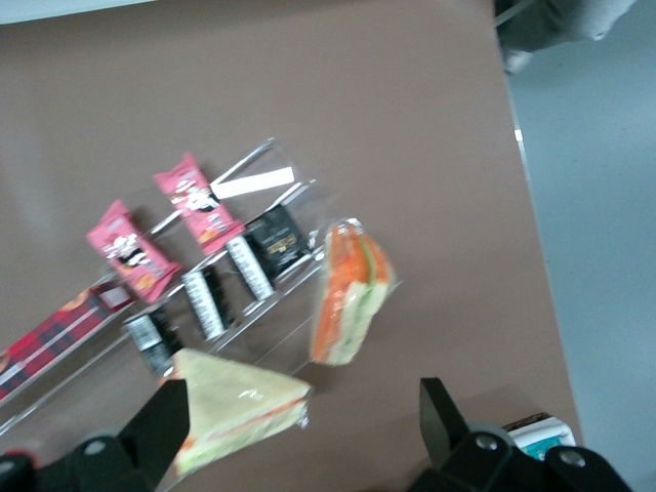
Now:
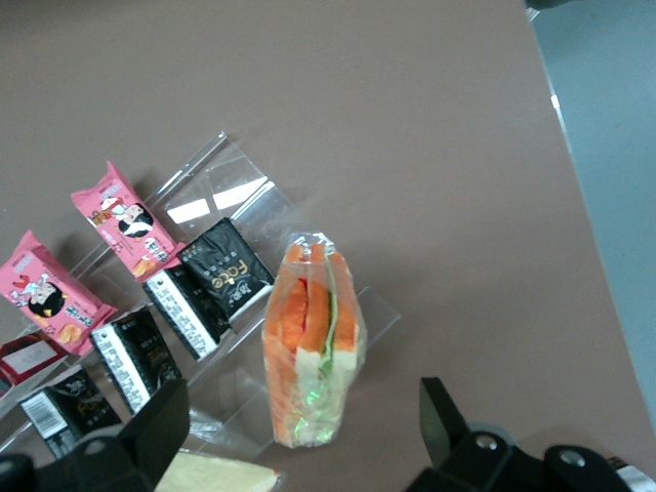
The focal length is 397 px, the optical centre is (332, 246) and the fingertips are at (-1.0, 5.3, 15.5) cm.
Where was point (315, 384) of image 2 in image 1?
[353, 311]
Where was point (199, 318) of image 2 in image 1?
[261, 272]
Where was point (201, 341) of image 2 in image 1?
[261, 289]
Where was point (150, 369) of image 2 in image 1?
[220, 307]
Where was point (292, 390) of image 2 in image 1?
[337, 315]
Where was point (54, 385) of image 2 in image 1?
[149, 313]
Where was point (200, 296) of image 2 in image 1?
[259, 258]
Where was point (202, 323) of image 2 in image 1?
[263, 276]
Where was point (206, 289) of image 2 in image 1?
[262, 254]
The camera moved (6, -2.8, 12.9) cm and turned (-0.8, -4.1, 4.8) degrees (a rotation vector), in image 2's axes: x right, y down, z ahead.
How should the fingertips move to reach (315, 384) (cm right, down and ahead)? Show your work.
Same point in image 1: (353, 311)
Lens distortion: small
Corrected for the turn = (353, 311) rotated by (0.8, 4.1, -4.8) degrees = (387, 303)
Disparity in y = 303 - 384 = -81 px
Pixels from centre = 303 - 246 = 57 px
Depth = (focal length * move down - pixels from centre * move ahead) / disparity = (397 * (-2.8) - 57 * 12.9) / (-81) = (-1111.6 - 735.3) / (-81) = -1846.9 / (-81) = 22.8 cm
Right of the camera = (x - centre x) * depth / focal length = (315 - 332) * 22.8 / 397 = -1.0 cm
Down from the camera = (y - centre y) * depth / focal length = (384 - 246) * 22.8 / 397 = 7.9 cm
From the fingertips = (right, down, depth) - fingertips = (-1.0, 7.9, 22.8) - (-1.0, 5.3, 15.5) = (0.0, 2.6, 7.3) cm
Would the fingertips close on that exact spot? no
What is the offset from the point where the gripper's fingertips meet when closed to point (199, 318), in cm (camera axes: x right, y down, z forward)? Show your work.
Same point in image 1: (261, 272)
Lens distortion: small
Corrected for the turn = (261, 272) rotated by (0.8, 4.1, -4.8) degrees = (292, 271)
Disparity in x = 292 - 199 = 93 px
Pixels from centre = 292 - 332 = -40 px
Depth = (focal length * move right - pixels from centre * move ahead) / disparity = (397 * 6 - (-40) * 12.9) / 93 = (2382 - (-516)) / 93 = 2898 / 93 = 31.2 cm
Right of the camera = (x - centre x) * depth / focal length = (199 - 332) * 31.2 / 397 = -10.5 cm
Down from the camera = (y - centre y) * depth / focal length = (318 - 246) * 31.2 / 397 = 5.7 cm
From the fingertips = (right, down, depth) - fingertips = (-10.5, 5.7, 31.2) - (-1.0, 5.3, 15.5) = (-9.5, 0.4, 15.7) cm
Would the fingertips close on that exact spot? no
